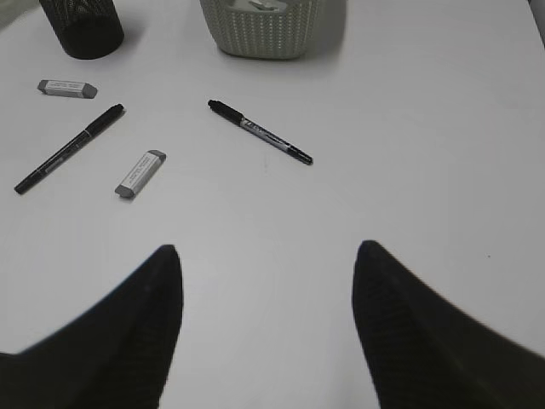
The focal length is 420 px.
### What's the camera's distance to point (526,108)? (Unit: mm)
~468 millimeters

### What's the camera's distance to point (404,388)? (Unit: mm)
~85 millimeters

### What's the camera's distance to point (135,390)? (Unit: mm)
~83 millimeters

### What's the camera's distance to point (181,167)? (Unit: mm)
~428 millimeters

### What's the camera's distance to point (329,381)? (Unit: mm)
~317 millimeters

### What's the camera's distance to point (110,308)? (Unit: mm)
~84 millimeters

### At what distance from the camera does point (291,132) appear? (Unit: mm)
~452 millimeters

